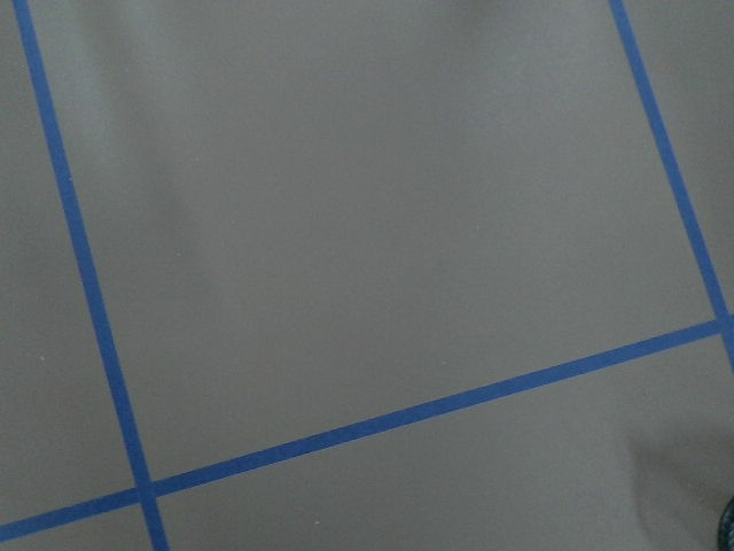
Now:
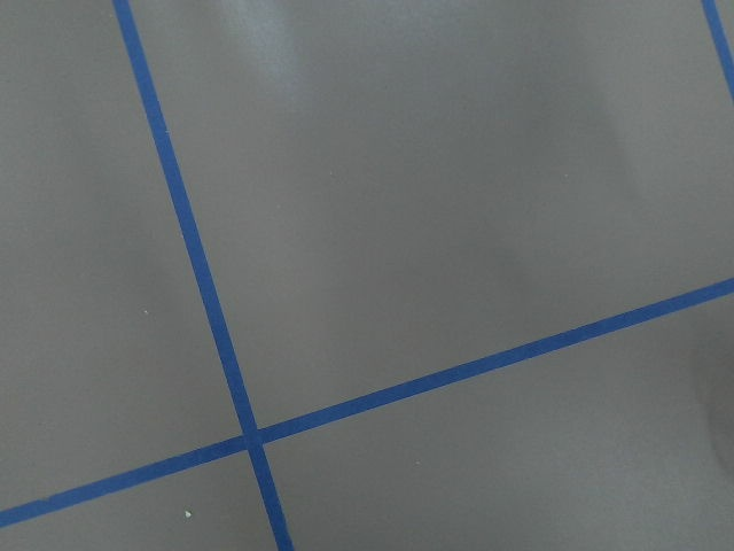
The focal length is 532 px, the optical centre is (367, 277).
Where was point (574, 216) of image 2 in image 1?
[487, 268]
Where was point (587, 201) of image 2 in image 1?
[502, 253]
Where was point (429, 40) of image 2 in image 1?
[339, 88]
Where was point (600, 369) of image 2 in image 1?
[512, 429]
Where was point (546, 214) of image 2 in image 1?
[457, 265]
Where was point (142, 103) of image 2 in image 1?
[48, 150]
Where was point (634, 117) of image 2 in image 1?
[554, 166]
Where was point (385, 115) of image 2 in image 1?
[292, 163]
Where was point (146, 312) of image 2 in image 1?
[42, 359]
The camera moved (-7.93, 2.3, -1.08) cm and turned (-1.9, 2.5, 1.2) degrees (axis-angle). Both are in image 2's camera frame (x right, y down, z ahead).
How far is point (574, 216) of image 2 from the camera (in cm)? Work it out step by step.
In image 1: (487, 268)
Lens distortion: small
With the camera's turn undone = (487, 268) rotated by (1.9, -2.5, -1.2) degrees = (463, 248)
Disparity in x = 463 - 574 = -111 px
Pixels from centre = 463 - 367 = 96 px
Depth = (focal length * move right - pixels from centre * move ahead) / disparity = (532 * (-7.93) - 96 * (-1.08)) / (-111) = (-4218.76 - (-103.68)) / (-111) = -4115.08 / (-111) = 37.1 cm
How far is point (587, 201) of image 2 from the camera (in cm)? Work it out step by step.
In image 1: (502, 253)
Lens distortion: small
With the camera's turn undone = (502, 253) rotated by (1.9, -2.5, -1.2) degrees = (477, 233)
Disparity in x = 477 - 587 = -110 px
Pixels from centre = 477 - 367 = 110 px
Depth = (focal length * move right - pixels from centre * move ahead) / disparity = (532 * (-7.93) - 110 * (-1.08)) / (-110) = (-4218.76 - (-118.8)) / (-110) = -4099.96 / (-110) = 37.3 cm
